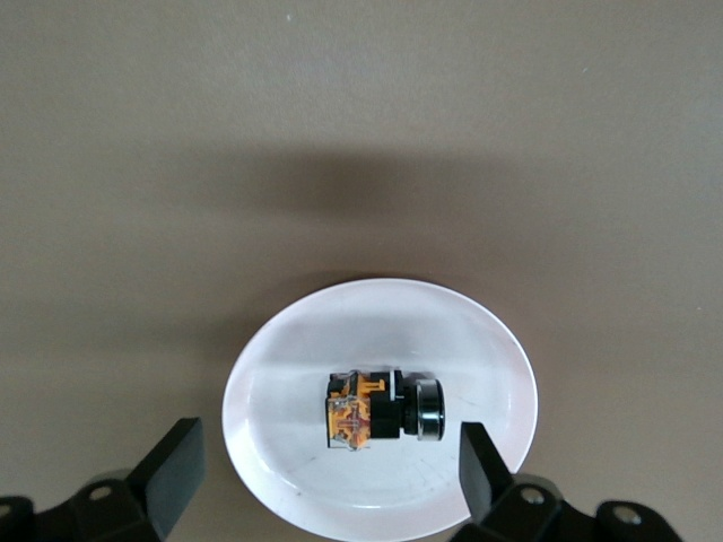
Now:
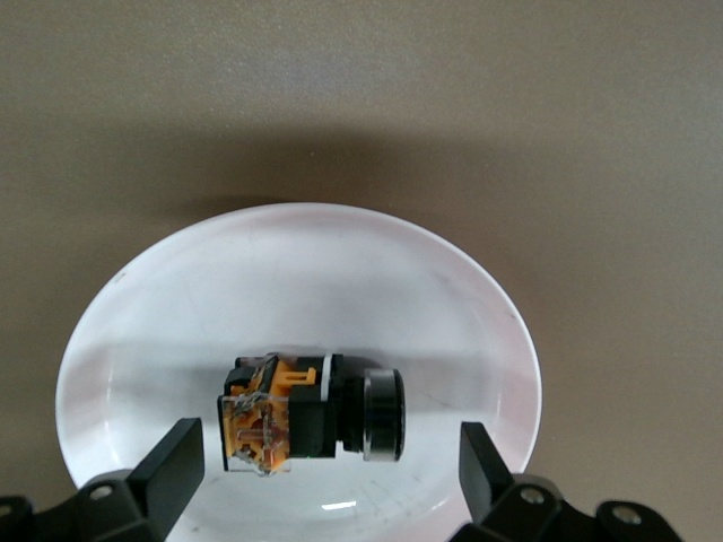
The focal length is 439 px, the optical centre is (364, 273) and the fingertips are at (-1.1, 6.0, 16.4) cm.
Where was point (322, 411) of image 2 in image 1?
[391, 408]
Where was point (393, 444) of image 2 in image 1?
[437, 429]
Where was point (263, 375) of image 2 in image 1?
[350, 385]
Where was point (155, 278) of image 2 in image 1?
[281, 324]
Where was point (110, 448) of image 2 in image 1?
[248, 433]
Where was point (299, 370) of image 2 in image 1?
[374, 381]
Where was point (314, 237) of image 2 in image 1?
[381, 295]
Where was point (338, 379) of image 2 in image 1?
[400, 387]
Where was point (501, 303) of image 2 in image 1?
[506, 335]
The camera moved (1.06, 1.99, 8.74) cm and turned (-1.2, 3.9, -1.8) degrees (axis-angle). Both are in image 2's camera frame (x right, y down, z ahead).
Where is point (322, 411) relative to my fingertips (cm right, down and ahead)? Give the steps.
Match in image 1: (391, 408)
Lens distortion: small
With the camera's turn undone = (391, 408) rotated by (1.2, -3.9, 1.8) degrees = (357, 398)
Disparity in x = 357 − 322 = 35 px
Pixels from centre = 357 − 364 = -7 px
Depth = (focal length × move right − pixels from centre × move ahead) ÷ disparity = (439 × 1.06 − (-7) × 8.74) ÷ 35 = (465.34 − (-61.18)) ÷ 35 = 526.52 ÷ 35 = 15.0 cm
Right of the camera = (x − centre x) × depth ÷ focal length = (322 − 364) × 15.0 ÷ 439 = -1.4 cm
Down from the camera = (y − centre y) × depth ÷ focal length = (411 − 273) × 15.0 ÷ 439 = 4.7 cm
Offset = (right, down, depth) − fingertips = (-1.4, 4.7, 15.0) − (-1.1, 6.0, 16.4) = (-0.3, -1.3, -1.4) cm
Between the fingers? maybe
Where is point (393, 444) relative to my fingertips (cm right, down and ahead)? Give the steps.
Match in image 1: (437, 429)
Lens distortion: small
With the camera's turn undone = (437, 429) rotated by (1.2, -3.9, 1.8) degrees = (401, 419)
Disparity in y = 419 − 444 = -25 px
Pixels from centre = 419 − 273 = 146 px
Depth = (focal length × move down − pixels from centre × move ahead) ÷ disparity = (439 × 1.99 − 146 × 8.74) ÷ (-25) = (873.61 − 1276.04) ÷ (-25) = -402.43 ÷ (-25) = 16.1 cm
Right of the camera = (x − centre x) × depth ÷ focal length = (393 − 364) × 16.1 ÷ 439 = 1.1 cm
Down from the camera = (y − centre y) × depth ÷ focal length = (444 − 273) × 16.1 ÷ 439 = 6.3 cm
Offset = (right, down, depth) − fingertips = (1.1, 6.3, 16.1) − (-1.1, 6.0, 16.4) = (2.2, 0.3, -0.3) cm
Between the fingers? maybe
